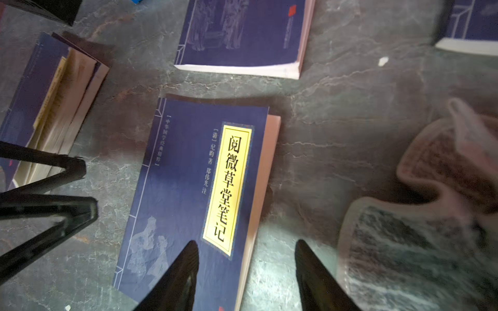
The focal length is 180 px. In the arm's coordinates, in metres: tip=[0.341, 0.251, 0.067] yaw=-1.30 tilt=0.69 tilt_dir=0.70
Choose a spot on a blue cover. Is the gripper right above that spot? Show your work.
Blue cover: pixel (45, 50)
Going straight down, the gripper lands at: (268, 228)
Error right in the picture ≈ -0.311 m
Error up in the picture ≈ 0.208 m
Picture right, in the arm's axes = (cos(yaw), sin(yaw)) = (cos(-1.30), sin(-1.30)) = (0.267, -0.964)
Picture up, in the arm's axes = (-sin(yaw), cos(yaw)) = (0.964, 0.267)
Move = error right × picture right + error up × picture up = -0.311 × (0.267, -0.964) + 0.208 × (0.964, 0.267) = (0.117, 0.355) m
Goal = tip + move = (0.341, 0.251) + (0.117, 0.355) = (0.458, 0.606) m
Length of the move = √(0.117² + 0.355²) = 0.374 m
Lined up (within 0.02 m)? 0.374 ≥ 0.02, so no
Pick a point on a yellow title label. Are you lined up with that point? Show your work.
Yellow title label: pixel (220, 224)
Going straight down, the gripper lands at: (268, 228)
Error right in the picture ≈ -0.039 m
Error up in the picture ≈ 0.002 m
Picture right, in the arm's axes = (cos(yaw), sin(yaw)) = (cos(-1.30), sin(-1.30)) = (0.267, -0.964)
Picture up, in the arm's axes = (-sin(yaw), cos(yaw)) = (0.964, 0.267)
Move = error right × picture right + error up × picture up = -0.039 × (0.267, -0.964) + 0.002 × (0.964, 0.267) = (-0.008, 0.038) m
Goal = tip + move = (0.341, 0.251) + (-0.008, 0.038) = (0.333, 0.289) m
Length of the move = √((-0.008)² + 0.038²) = 0.039 m
Lined up (within 0.02 m)? 0.039 ≥ 0.02, so no
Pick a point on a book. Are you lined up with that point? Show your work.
Book: pixel (242, 37)
Going straight down, the gripper lands at: (268, 228)
Error right in the picture ≈ -0.017 m
Error up in the picture ≈ 0.157 m
Picture right, in the arm's axes = (cos(yaw), sin(yaw)) = (cos(-1.30), sin(-1.30)) = (0.267, -0.964)
Picture up, in the arm's axes = (-sin(yaw), cos(yaw)) = (0.964, 0.267)
Move = error right × picture right + error up × picture up = -0.017 × (0.267, -0.964) + 0.157 × (0.964, 0.267) = (0.147, 0.058) m
Goal = tip + move = (0.341, 0.251) + (0.147, 0.058) = (0.488, 0.309) m
Length of the move = √(0.147² + 0.058²) = 0.158 m
Lined up (within 0.02 m)? 0.158 ≥ 0.02, so no
